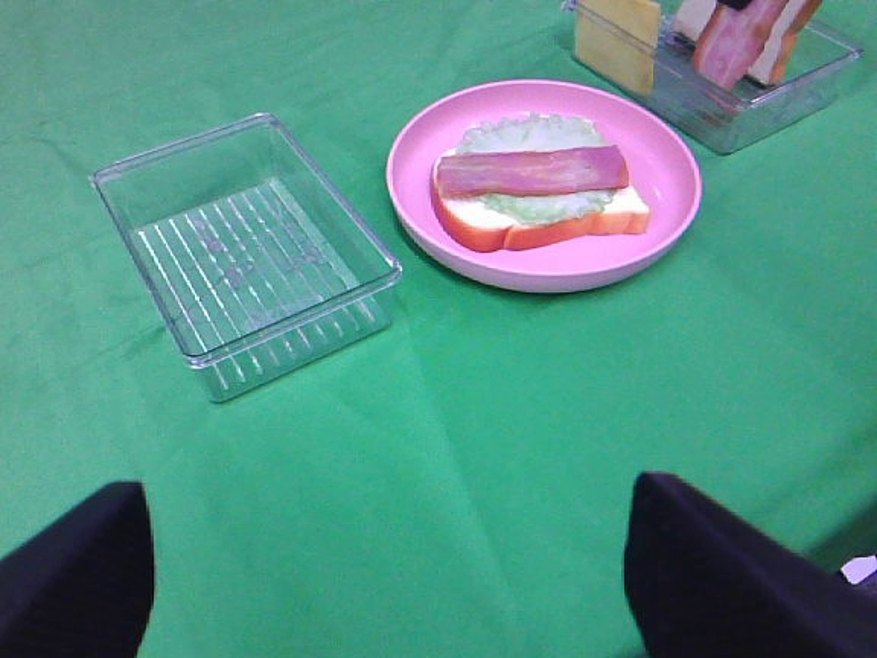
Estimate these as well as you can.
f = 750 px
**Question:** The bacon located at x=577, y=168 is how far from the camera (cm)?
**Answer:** 51.2 cm

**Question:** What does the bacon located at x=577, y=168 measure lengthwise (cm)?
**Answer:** 12.7 cm

